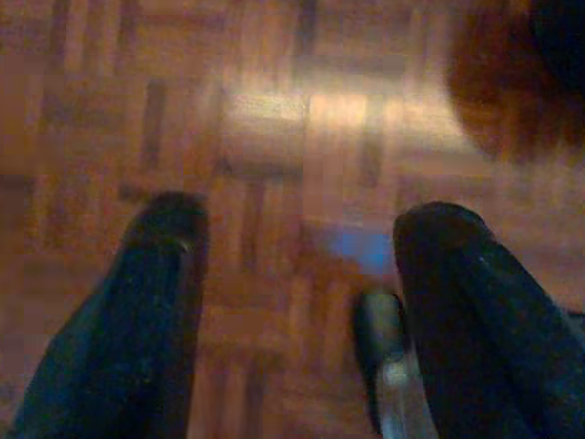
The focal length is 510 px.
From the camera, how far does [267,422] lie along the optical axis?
0.657 metres

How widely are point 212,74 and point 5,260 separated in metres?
0.365

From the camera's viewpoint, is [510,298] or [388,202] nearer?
[510,298]

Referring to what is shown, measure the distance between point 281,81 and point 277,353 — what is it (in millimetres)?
348

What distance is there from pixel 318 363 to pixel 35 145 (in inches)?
18.27

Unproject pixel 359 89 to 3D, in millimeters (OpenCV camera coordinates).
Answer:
(86, -168, 648)

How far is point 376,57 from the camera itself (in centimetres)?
64.6

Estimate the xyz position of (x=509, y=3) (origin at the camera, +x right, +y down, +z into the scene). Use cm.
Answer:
(27.9, -27.9, 65.0)

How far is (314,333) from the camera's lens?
0.652 m

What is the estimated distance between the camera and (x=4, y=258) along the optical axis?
0.648 m

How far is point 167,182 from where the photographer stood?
0.650m

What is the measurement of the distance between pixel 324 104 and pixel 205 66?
163mm

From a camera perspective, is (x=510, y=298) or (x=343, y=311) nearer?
(x=510, y=298)

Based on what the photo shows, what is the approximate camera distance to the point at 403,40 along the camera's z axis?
647 millimetres

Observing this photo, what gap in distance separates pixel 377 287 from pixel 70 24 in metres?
0.530

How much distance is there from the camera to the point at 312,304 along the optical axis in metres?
0.651

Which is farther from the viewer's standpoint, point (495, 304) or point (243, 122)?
point (243, 122)

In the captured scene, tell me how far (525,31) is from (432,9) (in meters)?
0.123

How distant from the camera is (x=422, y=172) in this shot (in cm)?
65.0

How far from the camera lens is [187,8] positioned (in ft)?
2.114

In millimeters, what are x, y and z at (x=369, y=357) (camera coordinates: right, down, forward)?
(89, 160, 602)
